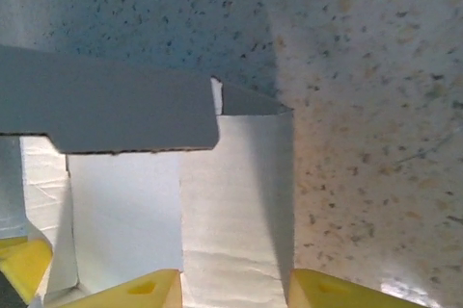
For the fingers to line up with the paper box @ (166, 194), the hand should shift 1.2 inches left.
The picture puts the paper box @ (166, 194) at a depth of 7.0 inches.
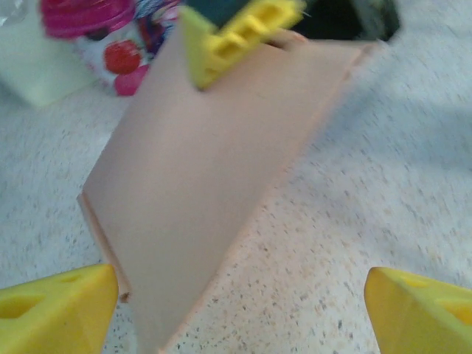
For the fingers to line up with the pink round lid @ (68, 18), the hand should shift 6.4 inches left.
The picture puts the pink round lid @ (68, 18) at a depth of 10.5 inches.
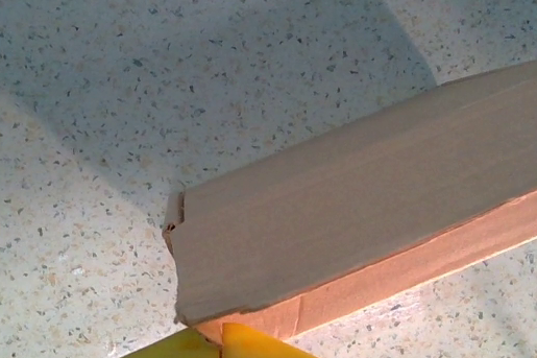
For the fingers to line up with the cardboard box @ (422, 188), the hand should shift 1.8 inches right.
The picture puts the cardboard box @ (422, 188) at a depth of 3.6 inches.
